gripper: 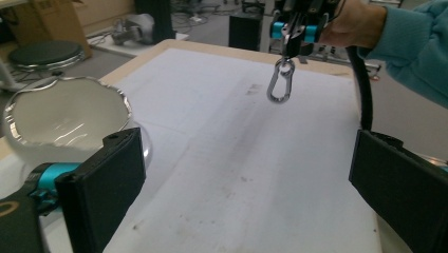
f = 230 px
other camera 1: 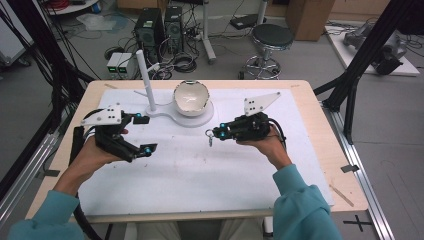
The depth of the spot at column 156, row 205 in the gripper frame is 280 millimetres.
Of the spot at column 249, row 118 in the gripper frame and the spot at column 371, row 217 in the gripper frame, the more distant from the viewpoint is the spot at column 249, row 118 in the gripper frame.
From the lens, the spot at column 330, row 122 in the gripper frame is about 421 millimetres away.
